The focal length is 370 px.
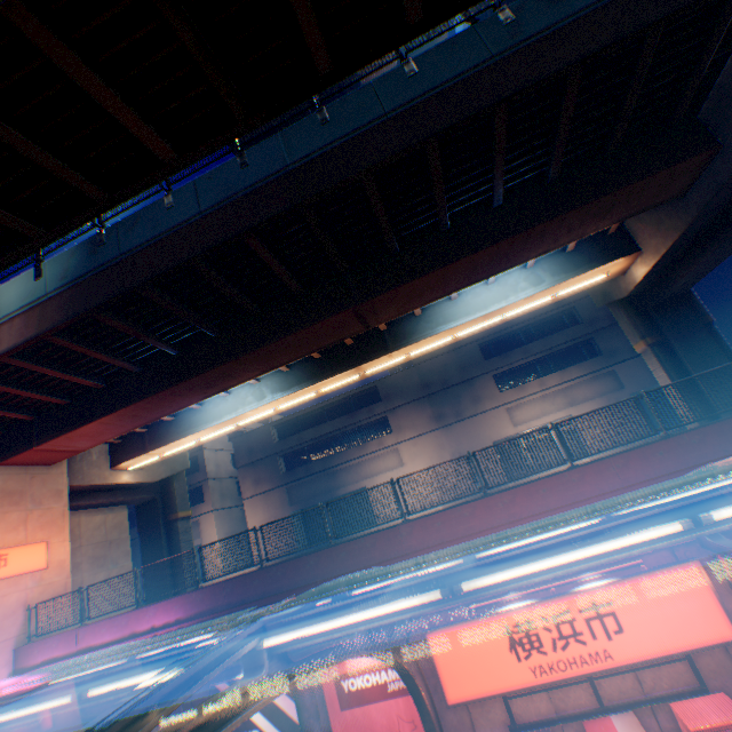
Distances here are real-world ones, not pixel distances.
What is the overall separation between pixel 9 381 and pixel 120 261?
22.1 feet

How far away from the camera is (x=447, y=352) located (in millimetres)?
32688

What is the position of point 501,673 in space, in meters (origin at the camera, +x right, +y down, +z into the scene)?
(3.31, 7.49, 8.93)

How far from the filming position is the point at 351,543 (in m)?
10.9

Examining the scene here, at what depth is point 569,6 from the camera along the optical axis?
8.55 meters

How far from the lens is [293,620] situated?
4305 mm

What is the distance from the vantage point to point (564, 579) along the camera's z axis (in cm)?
920

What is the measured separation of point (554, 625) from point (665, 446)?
17.3 feet

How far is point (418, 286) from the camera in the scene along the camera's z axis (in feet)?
39.9

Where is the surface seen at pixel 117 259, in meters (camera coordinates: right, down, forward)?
(-7.30, -3.14, 10.73)

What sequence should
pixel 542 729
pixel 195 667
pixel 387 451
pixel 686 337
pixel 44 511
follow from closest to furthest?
pixel 195 667 < pixel 542 729 < pixel 44 511 < pixel 686 337 < pixel 387 451

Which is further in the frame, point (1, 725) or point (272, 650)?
point (1, 725)

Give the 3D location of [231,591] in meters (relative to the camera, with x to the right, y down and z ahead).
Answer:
(-4.25, 7.15, 11.59)

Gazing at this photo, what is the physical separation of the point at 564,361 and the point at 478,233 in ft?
76.7

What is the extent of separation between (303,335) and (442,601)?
32.9 feet

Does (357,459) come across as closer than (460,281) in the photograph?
No

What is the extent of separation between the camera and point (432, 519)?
10.5 m

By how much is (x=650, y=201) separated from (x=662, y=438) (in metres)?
7.70

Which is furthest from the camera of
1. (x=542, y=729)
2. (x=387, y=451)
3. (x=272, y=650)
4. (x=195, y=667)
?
(x=387, y=451)

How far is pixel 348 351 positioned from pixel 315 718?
12.9m

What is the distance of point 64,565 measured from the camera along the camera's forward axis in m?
15.7

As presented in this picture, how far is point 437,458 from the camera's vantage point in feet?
101

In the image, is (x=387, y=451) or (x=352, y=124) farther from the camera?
(x=387, y=451)
